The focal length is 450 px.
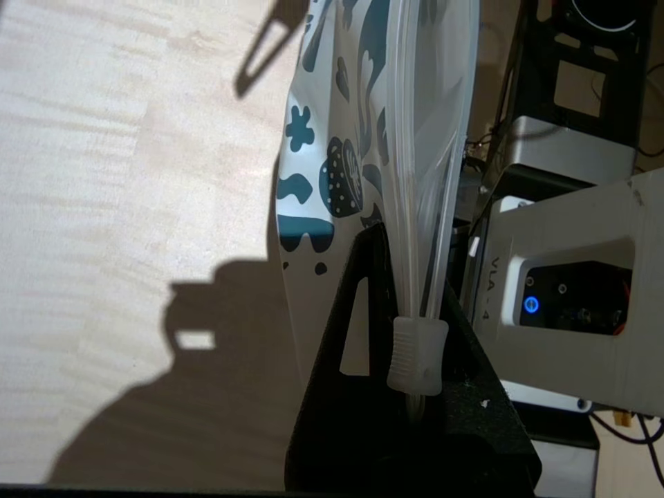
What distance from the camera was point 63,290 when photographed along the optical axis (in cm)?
22.4

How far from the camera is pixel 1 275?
219 mm

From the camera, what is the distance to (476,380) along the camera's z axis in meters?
0.075

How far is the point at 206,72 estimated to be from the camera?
249 mm

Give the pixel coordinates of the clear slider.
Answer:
[418,353]

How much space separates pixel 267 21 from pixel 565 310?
385mm

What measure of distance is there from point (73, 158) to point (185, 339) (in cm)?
10.8

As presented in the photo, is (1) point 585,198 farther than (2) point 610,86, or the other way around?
(2) point 610,86

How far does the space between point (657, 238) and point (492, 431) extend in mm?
235

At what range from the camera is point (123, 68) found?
0.788 feet

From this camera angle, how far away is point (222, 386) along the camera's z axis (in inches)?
9.31

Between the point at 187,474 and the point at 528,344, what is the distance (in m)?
0.256

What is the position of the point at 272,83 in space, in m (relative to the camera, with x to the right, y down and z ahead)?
(-0.033, -0.093, 0.256)

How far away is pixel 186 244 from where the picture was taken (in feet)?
0.783

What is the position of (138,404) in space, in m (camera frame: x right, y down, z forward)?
(-0.096, 0.078, 0.227)

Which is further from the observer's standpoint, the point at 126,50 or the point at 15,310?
the point at 126,50

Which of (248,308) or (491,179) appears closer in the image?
(248,308)

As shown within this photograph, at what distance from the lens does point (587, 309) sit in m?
0.434
